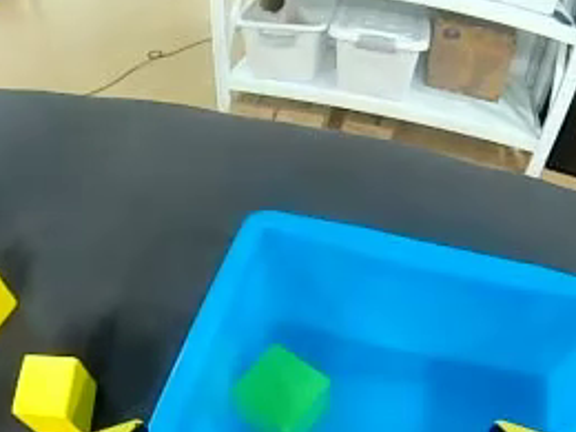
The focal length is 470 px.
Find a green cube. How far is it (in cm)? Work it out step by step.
Pixel: (280, 397)
Edge pixels: (255, 428), (306, 364)
Apparent span = sqrt((306 - 255)^2 + (428 - 364)^2) = 82 px
Actual span: about 3.4 cm
Depth = focal length * actual span / apparent span = 470 * 3.4 / 82 = 19.5 cm
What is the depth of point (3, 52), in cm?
191.3
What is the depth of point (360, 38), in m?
1.255
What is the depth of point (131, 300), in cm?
24.3
